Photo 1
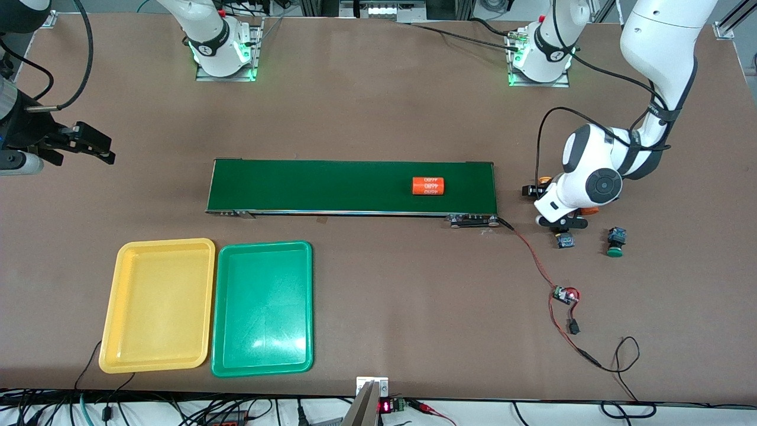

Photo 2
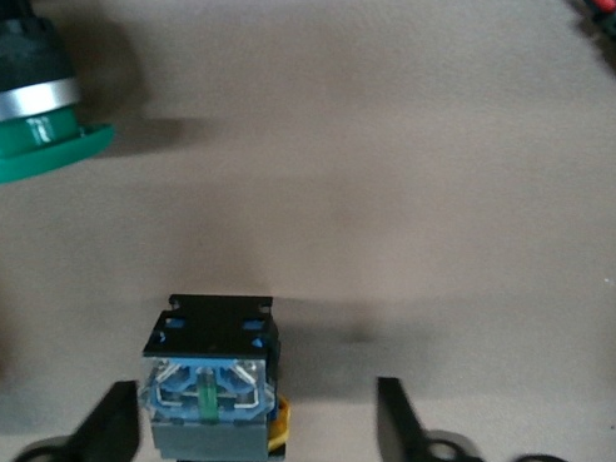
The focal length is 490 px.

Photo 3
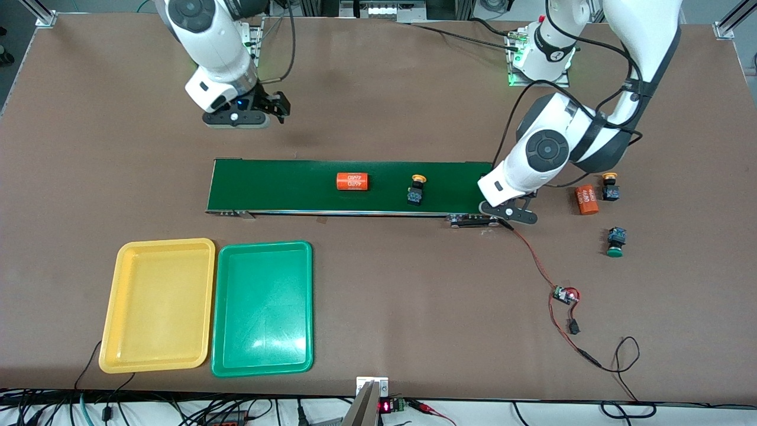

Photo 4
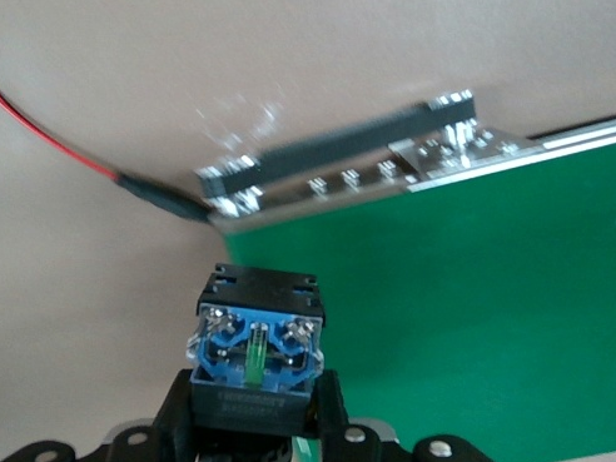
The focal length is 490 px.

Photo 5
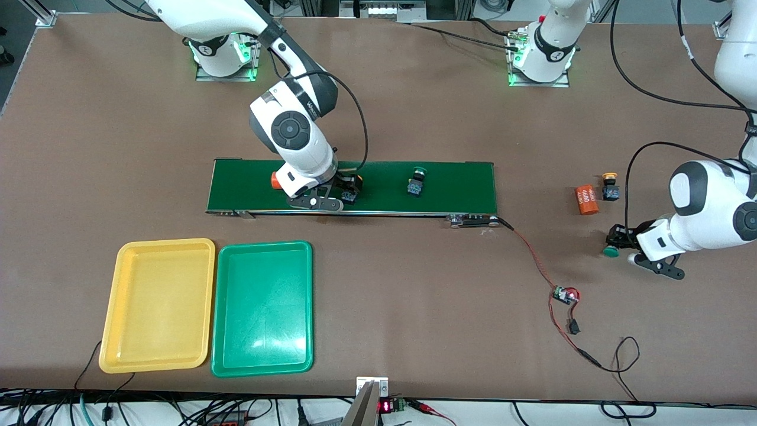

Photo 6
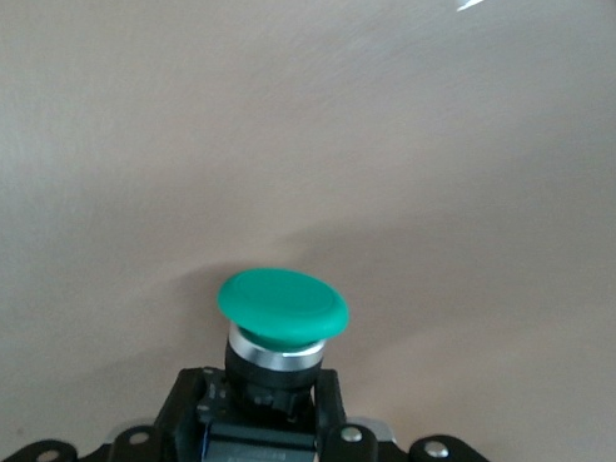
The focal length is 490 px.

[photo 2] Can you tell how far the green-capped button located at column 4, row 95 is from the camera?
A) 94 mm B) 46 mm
A)
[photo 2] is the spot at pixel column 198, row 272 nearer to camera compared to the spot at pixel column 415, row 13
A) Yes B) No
B)
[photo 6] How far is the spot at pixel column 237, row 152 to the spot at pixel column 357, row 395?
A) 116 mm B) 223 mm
A)
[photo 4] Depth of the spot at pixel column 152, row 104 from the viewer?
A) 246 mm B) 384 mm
A)
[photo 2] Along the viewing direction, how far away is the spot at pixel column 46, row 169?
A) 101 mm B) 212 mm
A)
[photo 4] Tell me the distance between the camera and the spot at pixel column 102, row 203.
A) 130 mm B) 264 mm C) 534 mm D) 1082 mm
B)
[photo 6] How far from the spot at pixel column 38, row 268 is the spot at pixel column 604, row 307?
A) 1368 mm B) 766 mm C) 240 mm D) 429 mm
C)
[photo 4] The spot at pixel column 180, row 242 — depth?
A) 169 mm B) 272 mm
B)
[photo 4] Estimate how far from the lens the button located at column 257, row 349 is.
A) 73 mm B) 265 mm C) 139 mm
C)
